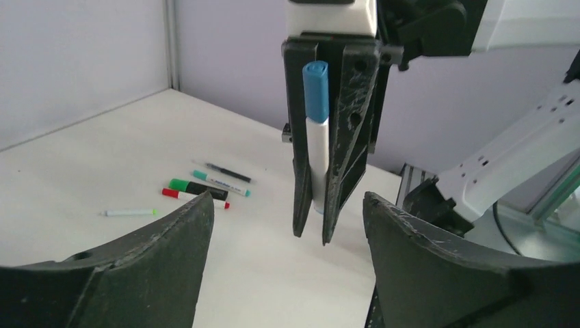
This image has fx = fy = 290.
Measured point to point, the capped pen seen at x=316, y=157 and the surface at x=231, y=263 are 12.6 inches apart.
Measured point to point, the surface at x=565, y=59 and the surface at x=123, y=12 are 36.2 inches apart.
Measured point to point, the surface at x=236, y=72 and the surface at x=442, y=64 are 20.1 inches apart.
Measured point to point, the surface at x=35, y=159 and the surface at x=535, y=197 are 40.7 inches apart.
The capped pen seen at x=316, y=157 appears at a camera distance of 7.0 inches.
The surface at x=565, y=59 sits 20.8 inches from the camera.
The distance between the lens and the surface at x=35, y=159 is 21.2 inches.
